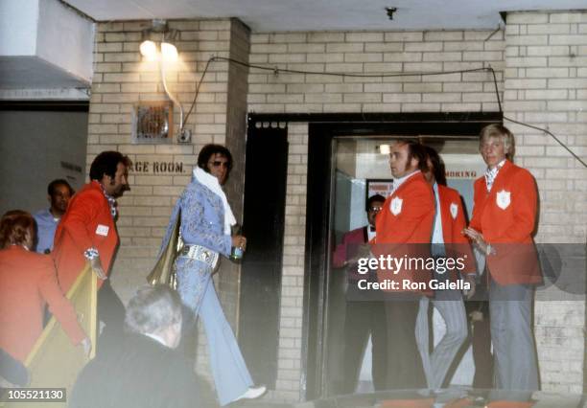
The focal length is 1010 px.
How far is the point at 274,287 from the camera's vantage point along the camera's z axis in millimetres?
9078

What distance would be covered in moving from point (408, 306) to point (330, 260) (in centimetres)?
224

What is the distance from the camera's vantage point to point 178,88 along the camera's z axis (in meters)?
8.91

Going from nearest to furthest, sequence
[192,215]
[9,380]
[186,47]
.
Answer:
[9,380] → [192,215] → [186,47]

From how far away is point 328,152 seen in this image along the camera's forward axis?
30.3ft

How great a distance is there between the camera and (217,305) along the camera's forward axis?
7617 millimetres

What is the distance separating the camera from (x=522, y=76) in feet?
27.2

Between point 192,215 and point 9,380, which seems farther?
point 192,215

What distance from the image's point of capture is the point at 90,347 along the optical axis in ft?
23.4

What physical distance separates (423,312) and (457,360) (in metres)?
2.20

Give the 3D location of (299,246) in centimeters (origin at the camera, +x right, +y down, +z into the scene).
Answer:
(6, 39, 912)

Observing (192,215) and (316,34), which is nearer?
(192,215)

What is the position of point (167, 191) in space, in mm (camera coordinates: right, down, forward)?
(-1104, -113, 8828)

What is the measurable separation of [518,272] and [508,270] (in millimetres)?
69

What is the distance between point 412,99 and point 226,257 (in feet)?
7.45

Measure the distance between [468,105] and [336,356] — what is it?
2.61 metres

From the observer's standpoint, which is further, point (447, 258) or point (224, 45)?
point (224, 45)

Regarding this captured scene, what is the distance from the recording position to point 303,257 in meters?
9.09

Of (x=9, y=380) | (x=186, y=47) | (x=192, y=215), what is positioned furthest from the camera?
(x=186, y=47)

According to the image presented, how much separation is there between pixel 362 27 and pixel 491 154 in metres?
2.31

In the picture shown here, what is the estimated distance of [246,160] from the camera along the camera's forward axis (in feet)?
30.3

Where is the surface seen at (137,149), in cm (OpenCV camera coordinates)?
(-138, -48, 894)

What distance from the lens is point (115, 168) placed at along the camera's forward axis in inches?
319
